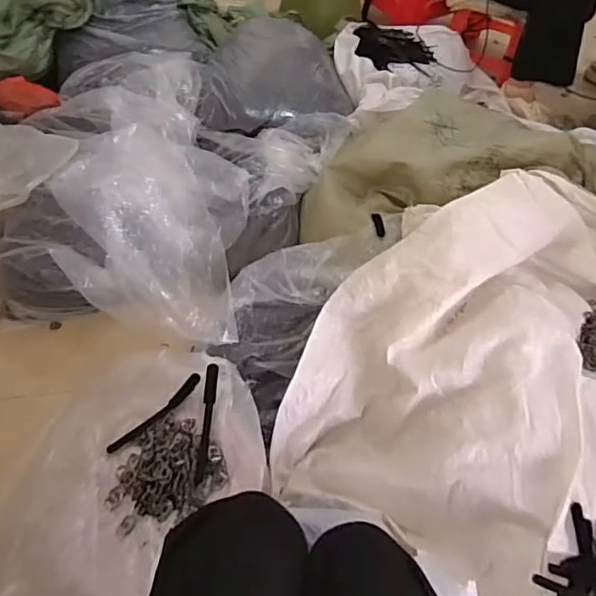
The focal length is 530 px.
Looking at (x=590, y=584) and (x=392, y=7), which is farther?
(x=392, y=7)

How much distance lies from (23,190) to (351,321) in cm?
67.4

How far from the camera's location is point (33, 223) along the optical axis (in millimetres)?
959

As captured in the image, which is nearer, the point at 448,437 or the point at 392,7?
the point at 448,437

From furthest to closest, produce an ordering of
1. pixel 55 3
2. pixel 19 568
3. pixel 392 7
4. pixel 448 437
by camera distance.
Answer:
pixel 392 7, pixel 55 3, pixel 448 437, pixel 19 568

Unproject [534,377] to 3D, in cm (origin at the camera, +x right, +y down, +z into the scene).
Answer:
(33.5, 9.6, 85.4)

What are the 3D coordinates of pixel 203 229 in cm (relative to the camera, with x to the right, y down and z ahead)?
(-19.4, -14.5, 103.4)

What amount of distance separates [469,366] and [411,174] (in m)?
0.40

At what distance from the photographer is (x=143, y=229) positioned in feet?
3.21

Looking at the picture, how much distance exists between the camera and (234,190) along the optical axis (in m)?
1.07

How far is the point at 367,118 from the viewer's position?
1248 millimetres

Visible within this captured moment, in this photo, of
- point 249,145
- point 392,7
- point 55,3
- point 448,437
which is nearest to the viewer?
point 448,437

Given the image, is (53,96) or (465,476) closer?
(465,476)

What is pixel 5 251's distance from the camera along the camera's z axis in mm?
965

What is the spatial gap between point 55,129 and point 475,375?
0.99 meters

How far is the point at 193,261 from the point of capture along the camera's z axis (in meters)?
1.00

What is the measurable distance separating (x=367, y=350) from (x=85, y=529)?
478 mm

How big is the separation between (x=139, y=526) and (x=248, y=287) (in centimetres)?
40.7

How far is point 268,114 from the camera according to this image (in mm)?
1268

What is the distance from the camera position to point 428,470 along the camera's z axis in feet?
2.75

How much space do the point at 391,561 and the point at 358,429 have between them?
16.79 inches

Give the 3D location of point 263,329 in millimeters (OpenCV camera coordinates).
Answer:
(-67, 40, 968)

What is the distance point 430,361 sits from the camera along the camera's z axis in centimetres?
87.1
